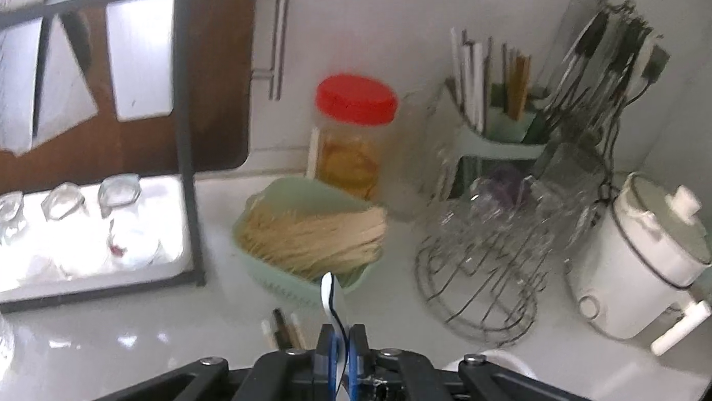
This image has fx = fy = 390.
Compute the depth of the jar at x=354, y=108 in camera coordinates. About 15.3 in
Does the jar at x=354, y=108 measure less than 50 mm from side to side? Nope
